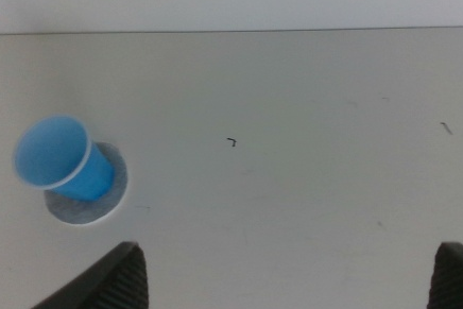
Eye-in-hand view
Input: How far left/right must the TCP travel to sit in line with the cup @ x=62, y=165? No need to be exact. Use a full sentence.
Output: The off-center distance of the cup @ x=62, y=165 from the gripper centerline is 7 inches to the left.
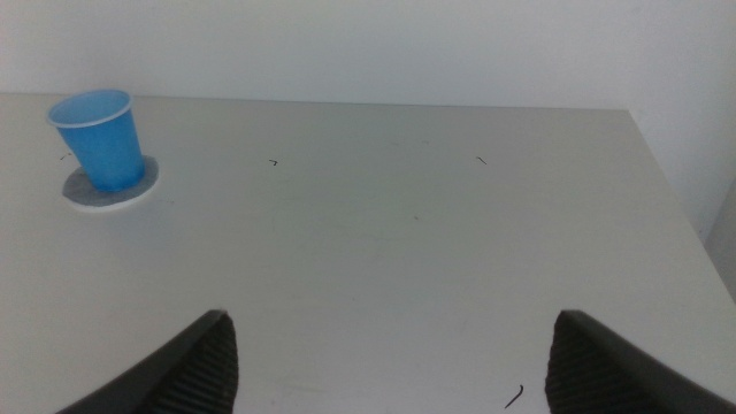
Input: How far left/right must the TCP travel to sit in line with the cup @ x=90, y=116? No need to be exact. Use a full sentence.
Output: The off-center distance of the cup @ x=90, y=116 from the gripper centerline is 10 inches to the left.
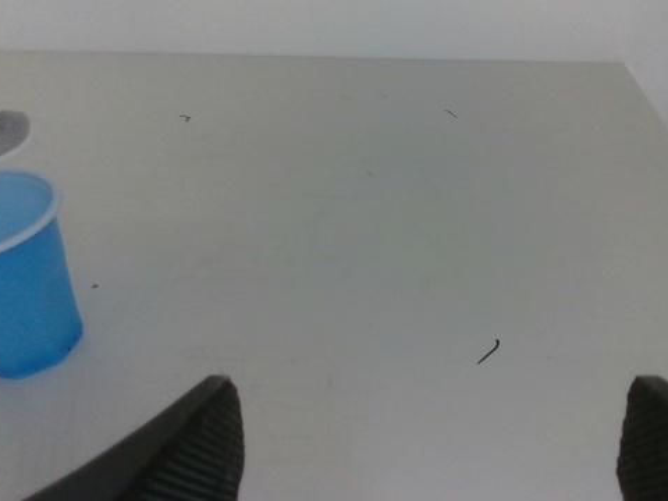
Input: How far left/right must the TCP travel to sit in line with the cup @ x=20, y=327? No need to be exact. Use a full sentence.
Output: The off-center distance of the cup @ x=20, y=327 from the gripper centerline is 7 inches to the left.
